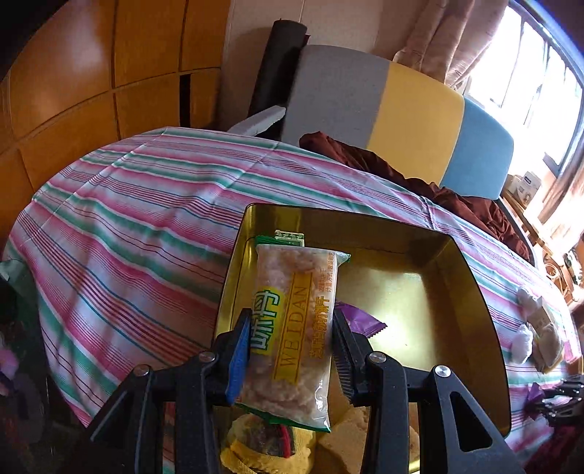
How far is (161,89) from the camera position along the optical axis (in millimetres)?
612

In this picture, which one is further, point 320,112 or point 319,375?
point 320,112

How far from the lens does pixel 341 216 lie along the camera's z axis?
0.242m

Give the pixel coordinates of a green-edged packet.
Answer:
(288, 239)

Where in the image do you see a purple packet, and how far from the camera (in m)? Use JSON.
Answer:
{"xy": [361, 323], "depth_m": 0.161}

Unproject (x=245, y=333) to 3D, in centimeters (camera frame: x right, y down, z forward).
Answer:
(-2.0, 3.4, 9.3)

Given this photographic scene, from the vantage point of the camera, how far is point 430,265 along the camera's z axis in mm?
275

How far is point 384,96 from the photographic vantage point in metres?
0.676

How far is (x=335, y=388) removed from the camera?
0.530 feet

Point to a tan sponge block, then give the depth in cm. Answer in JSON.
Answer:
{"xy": [347, 438], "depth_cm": 10.8}

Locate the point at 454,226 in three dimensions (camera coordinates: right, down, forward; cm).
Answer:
(33.8, -5.9, 36.7)

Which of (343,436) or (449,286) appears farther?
(449,286)

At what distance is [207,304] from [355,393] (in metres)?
0.171

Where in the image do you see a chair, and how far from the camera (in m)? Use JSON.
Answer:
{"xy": [402, 109], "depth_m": 0.683}

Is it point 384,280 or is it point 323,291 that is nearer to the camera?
point 323,291

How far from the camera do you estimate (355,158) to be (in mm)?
512

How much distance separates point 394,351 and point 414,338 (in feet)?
0.105

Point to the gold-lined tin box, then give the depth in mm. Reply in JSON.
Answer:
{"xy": [471, 277], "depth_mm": 205}

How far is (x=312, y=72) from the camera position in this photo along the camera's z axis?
69.6 centimetres

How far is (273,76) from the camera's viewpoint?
77.4 centimetres

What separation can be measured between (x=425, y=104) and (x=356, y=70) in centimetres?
31.4

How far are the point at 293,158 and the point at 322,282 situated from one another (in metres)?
0.372
